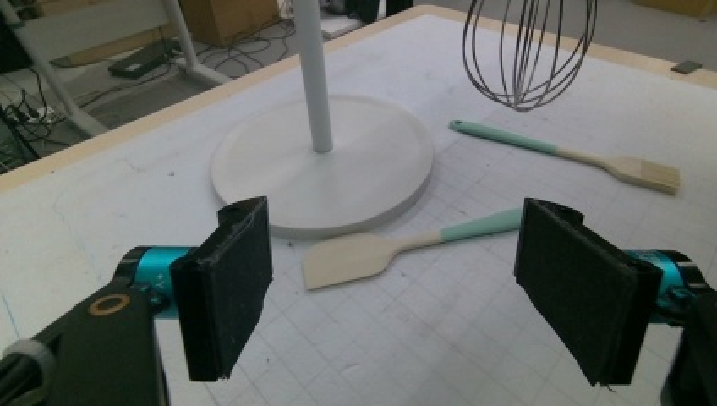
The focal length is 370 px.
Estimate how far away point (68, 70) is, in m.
1.964
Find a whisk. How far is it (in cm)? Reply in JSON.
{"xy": [533, 75], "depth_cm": 46.4}
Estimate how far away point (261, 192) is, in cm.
30.9
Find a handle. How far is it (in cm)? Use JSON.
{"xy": [470, 129], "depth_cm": 37.4}
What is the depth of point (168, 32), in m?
2.041
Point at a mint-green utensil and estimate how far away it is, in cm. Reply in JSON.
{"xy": [352, 257], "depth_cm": 26.7}
